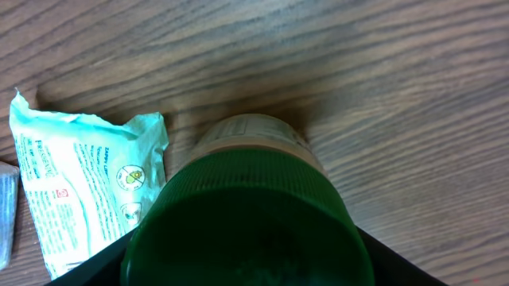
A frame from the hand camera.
Q1. As viewed from the wrist camera, by how much is the green-lidded jar above or below the gripper's line?
A1. 2.9 cm up

